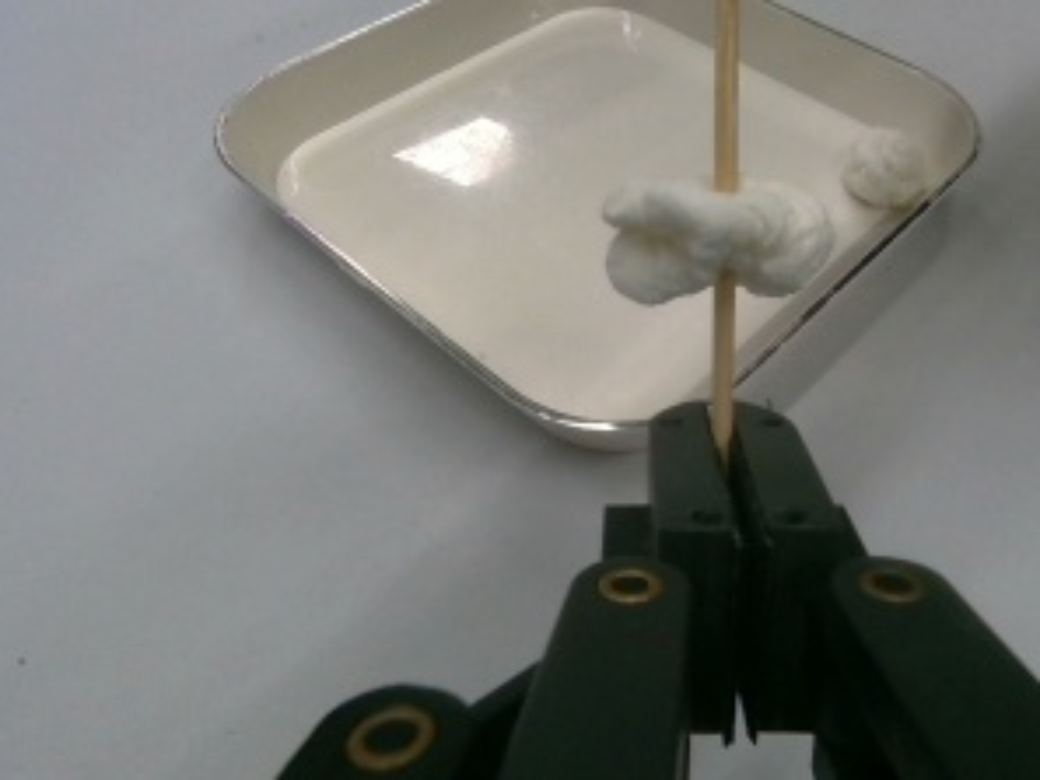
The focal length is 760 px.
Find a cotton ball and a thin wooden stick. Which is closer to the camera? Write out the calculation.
Cotton ball: at (884, 173), depth: about 19.2 cm
Thin wooden stick: at (730, 176), depth: about 10.4 cm
Depths: 10.4 < 19.2
Answer: thin wooden stick
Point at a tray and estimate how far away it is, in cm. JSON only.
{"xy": [439, 141], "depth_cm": 20.9}
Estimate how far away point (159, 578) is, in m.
0.136
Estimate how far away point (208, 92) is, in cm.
22.1
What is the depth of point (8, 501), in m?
0.144
